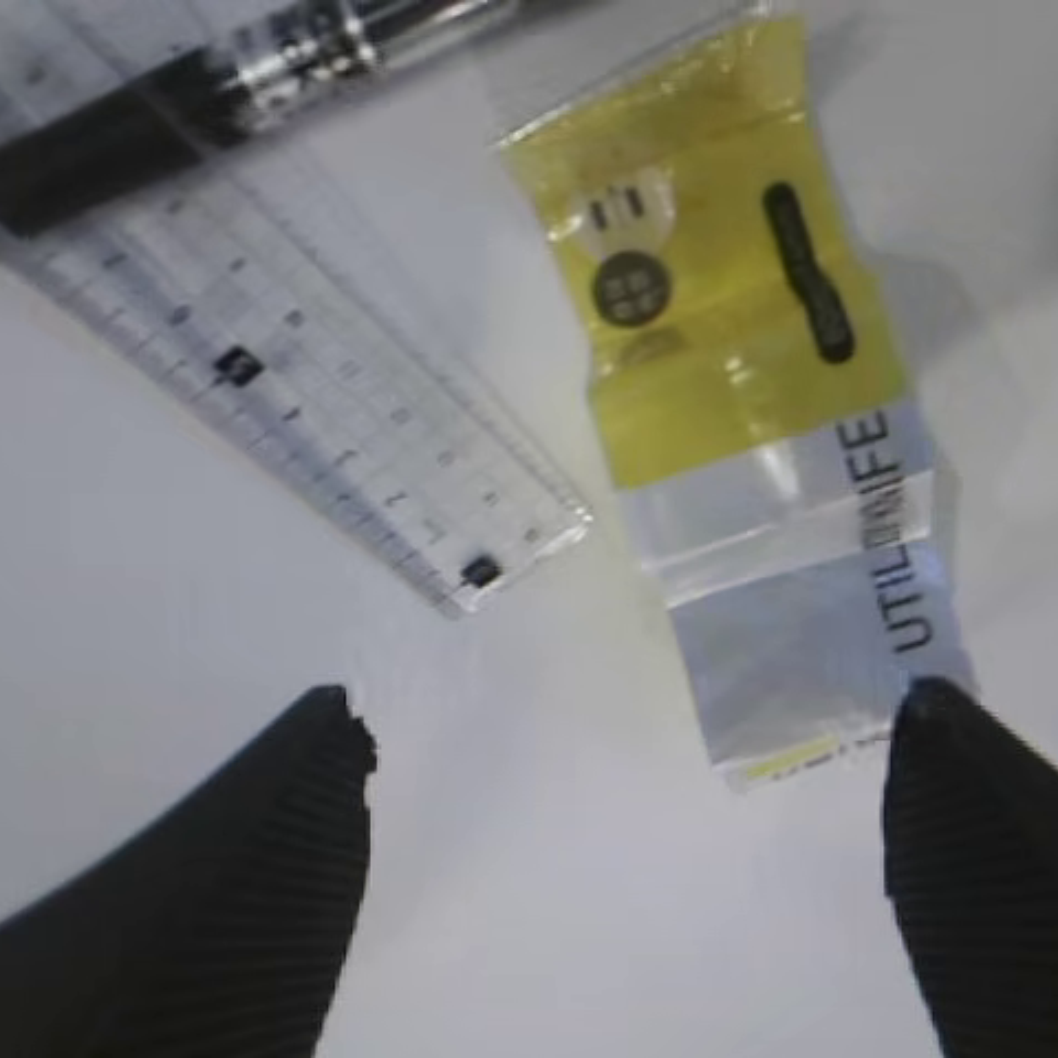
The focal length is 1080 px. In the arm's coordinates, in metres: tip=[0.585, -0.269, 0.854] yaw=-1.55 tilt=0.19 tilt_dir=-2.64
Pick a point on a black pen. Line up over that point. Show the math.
Black pen: pixel (168, 120)
Going straight down, the gripper lands at: (584, 451)
Offset right in the picture: about -0.049 m
Offset up in the picture: about 0.052 m
Picture right, in the arm's axes = (cos(yaw), sin(yaw)) = (cos(-1.55), sin(-1.55)) = (0.021, -1.000)
Picture up, in the arm's axes = (-sin(yaw), cos(yaw)) = (1.000, 0.021)
Move = offset right * picture right + offset up * picture up = -0.049 * (0.021, -1.000) + 0.052 * (1.000, 0.021) = (0.051, 0.050) m
Target = tip + move = (0.585, -0.269) + (0.051, 0.050) = (0.636, -0.219) m
Distance to move = sqrt(0.051^2 + 0.050^2) = 0.071 m
Already lined up (within 0.02 m)? 0.071 >= 0.02, so no
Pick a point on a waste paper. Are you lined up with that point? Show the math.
Waste paper: pixel (759, 417)
Going straight down, the gripper lands at: (584, 451)
Offset right in the picture: about 0.020 m
Offset up in the picture: about 0.020 m
Picture right, in the arm's axes = (cos(yaw), sin(yaw)) = (cos(-1.55), sin(-1.55)) = (0.021, -1.000)
Picture up, in the arm's axes = (-sin(yaw), cos(yaw)) = (1.000, 0.021)
Move = offset right * picture right + offset up * picture up = 0.020 * (0.021, -1.000) + 0.020 * (1.000, 0.021) = (0.020, -0.020) m
Target = tip + move = (0.585, -0.269) + (0.020, -0.020) = (0.605, -0.289) m
Distance to move = sqrt(0.020^2 + (-0.020)^2) = 0.028 m
Lined up (within 0.02 m)? 0.028 >= 0.02, so no
